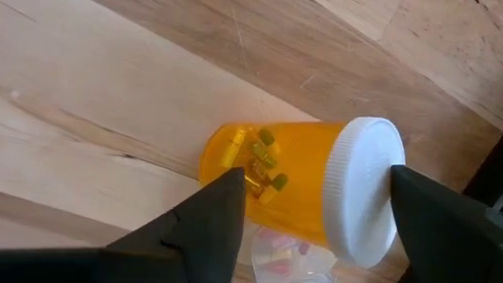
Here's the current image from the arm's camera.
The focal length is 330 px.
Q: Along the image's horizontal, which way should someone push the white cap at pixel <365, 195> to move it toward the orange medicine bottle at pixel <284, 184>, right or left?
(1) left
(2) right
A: (1)
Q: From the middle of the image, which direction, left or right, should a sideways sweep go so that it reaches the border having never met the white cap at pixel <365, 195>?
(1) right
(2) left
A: (2)
